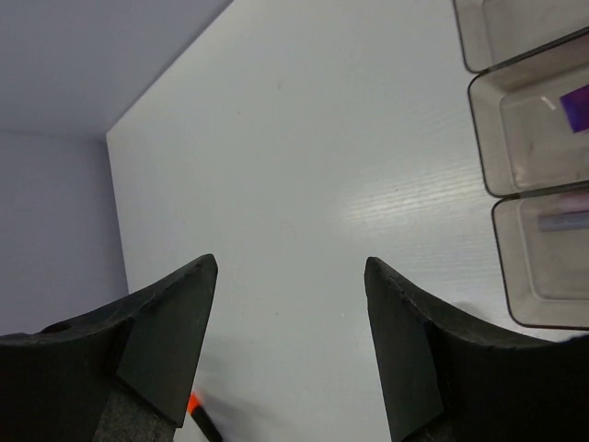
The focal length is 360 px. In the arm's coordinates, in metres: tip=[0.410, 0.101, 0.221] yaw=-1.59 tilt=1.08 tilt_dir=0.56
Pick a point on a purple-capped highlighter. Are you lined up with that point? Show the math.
Purple-capped highlighter: pixel (565, 222)
Spot straight below the gripper: (477, 235)
Offset right in the picture: about 0.058 m
Offset up in the picture: about 0.012 m
Picture right, in the arm's axes = (cos(yaw), sin(yaw)) = (cos(-1.59), sin(-1.59)) = (-0.019, -1.000)
Picture up, in the arm's axes = (-sin(yaw), cos(yaw)) = (1.000, -0.019)
Move = offset right * picture right + offset up * picture up = 0.058 * (-0.019, -1.000) + 0.012 * (1.000, -0.019) = (0.011, -0.058) m
Goal = tip + move = (0.410, 0.101) + (0.011, -0.058) = (0.421, 0.043) m
Distance to move = sqrt(0.011^2 + (-0.058)^2) = 0.059 m
Lined up (within 0.02 m)? 0.059 >= 0.02, so no
